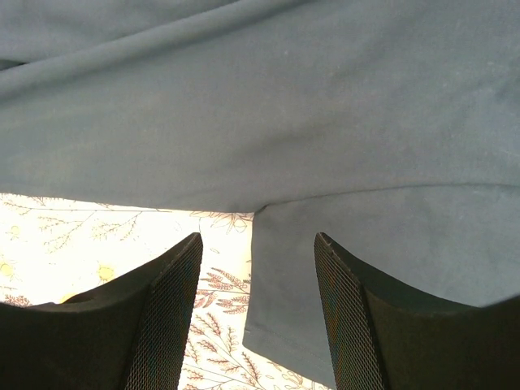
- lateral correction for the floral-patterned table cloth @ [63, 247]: left
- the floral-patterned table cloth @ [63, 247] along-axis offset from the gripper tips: 5.4 centimetres
